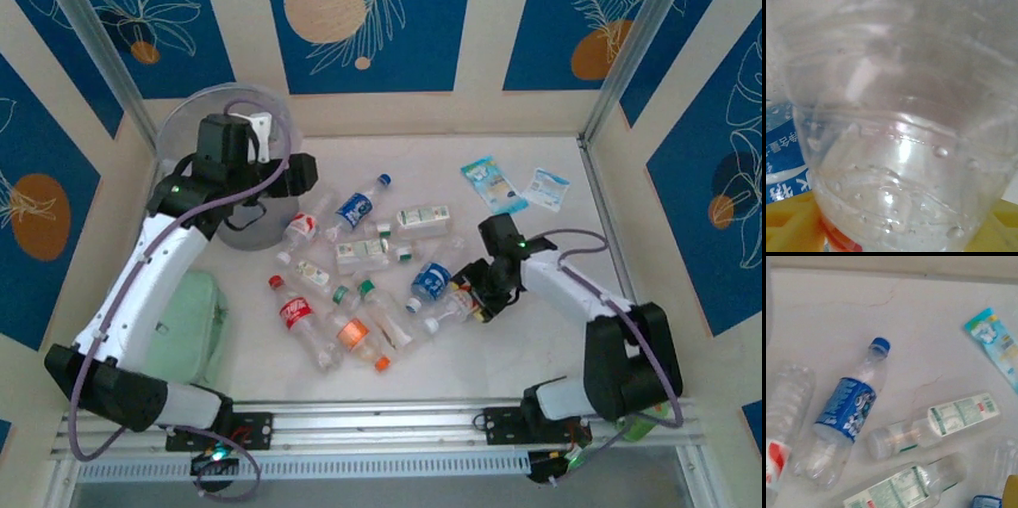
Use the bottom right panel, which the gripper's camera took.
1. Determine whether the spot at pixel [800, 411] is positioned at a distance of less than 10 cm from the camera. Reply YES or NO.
NO
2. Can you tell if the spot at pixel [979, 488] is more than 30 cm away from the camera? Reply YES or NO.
YES
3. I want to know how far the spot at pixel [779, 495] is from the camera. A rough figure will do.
Its depth is about 36 cm.
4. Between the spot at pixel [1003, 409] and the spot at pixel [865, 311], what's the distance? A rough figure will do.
Just about 30 cm.
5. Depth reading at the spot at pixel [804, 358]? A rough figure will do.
Somewhere near 45 cm.
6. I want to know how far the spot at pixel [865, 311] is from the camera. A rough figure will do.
I'd say 53 cm.
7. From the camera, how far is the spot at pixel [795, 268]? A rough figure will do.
It's roughly 53 cm from the lens.
